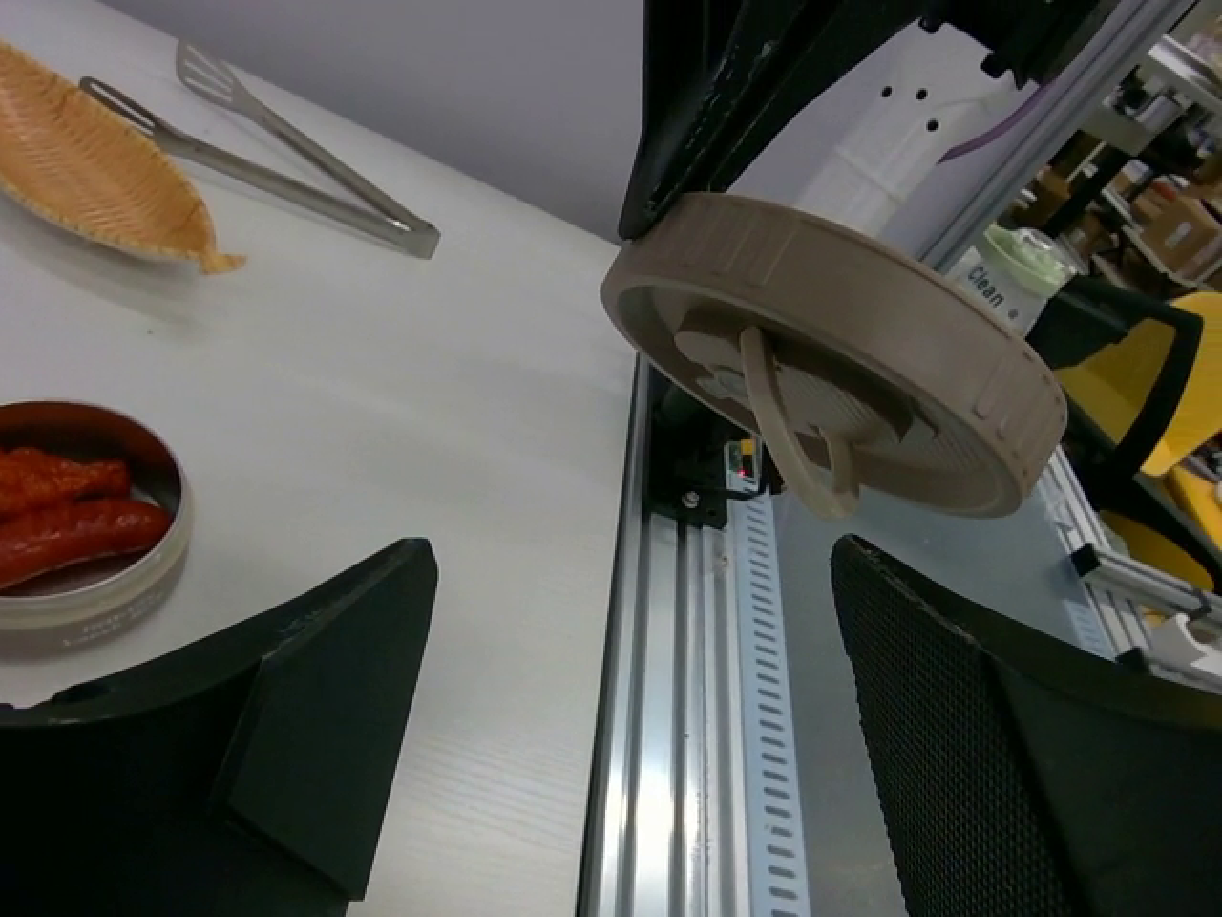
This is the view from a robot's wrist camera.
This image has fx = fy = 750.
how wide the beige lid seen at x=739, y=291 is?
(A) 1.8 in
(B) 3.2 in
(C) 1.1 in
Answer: A
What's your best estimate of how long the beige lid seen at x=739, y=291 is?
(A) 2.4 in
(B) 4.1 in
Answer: B
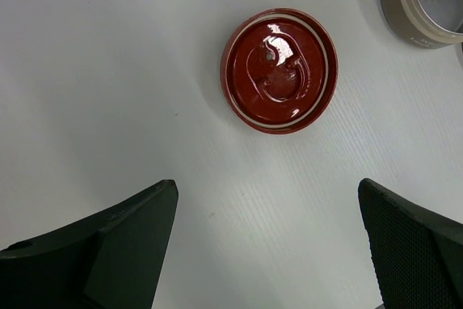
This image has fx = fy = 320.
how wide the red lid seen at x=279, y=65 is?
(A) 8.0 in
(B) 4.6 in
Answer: B
